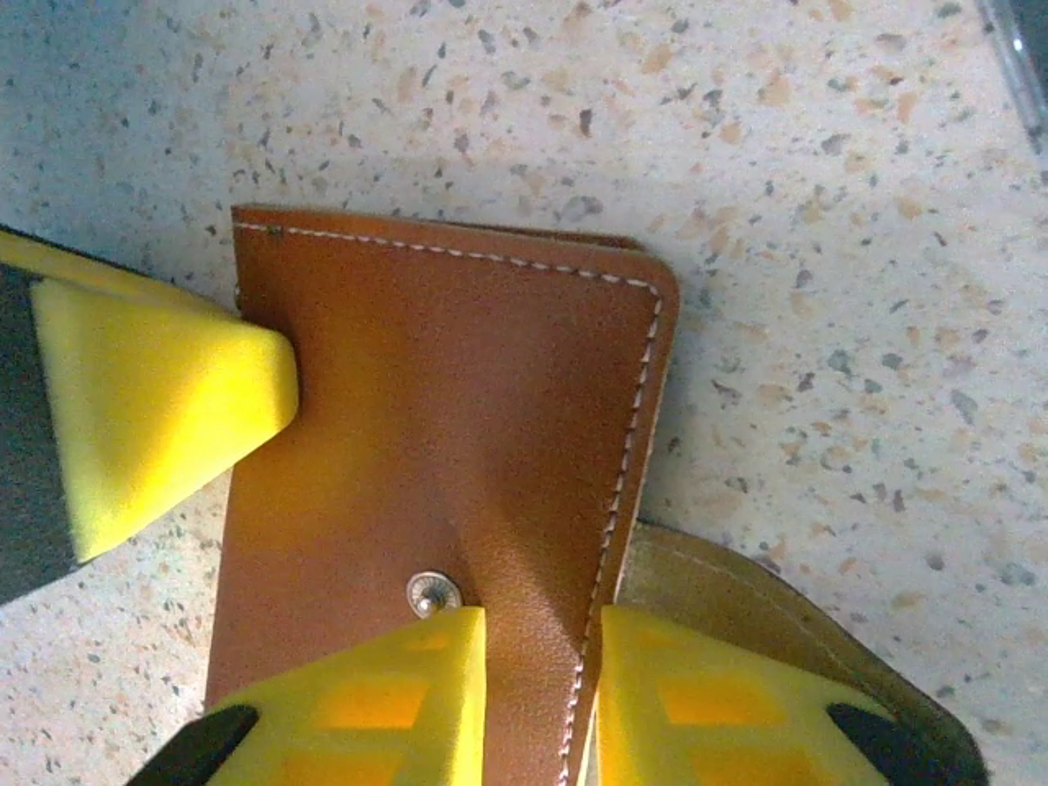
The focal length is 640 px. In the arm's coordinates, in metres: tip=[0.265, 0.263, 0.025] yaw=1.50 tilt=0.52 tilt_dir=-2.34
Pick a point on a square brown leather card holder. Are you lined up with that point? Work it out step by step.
Square brown leather card holder: at (482, 367)
Going straight down, the gripper lands at: (543, 629)
Offset right in the image ≈ -0.009 m
Offset up in the image ≈ 0.038 m
Image right, in the arm's axes = (cos(yaw), sin(yaw)) = (cos(1.50), sin(1.50)) = (0.071, 0.997)
Image up, in the arm's axes = (-sin(yaw), cos(yaw)) = (-0.997, 0.071)
Move = offset right · image right + offset up · image up = -0.009 · (0.071, 0.997) + 0.038 · (-0.997, 0.071) = (-0.039, -0.006) m
Target = tip + move = (0.265, 0.263) + (-0.039, -0.006) = (0.226, 0.257) m
Distance to move = √((-0.039)² + (-0.006)²) = 0.039 m
Lined up (within 0.02 m)? 0.039 ≥ 0.02, so no
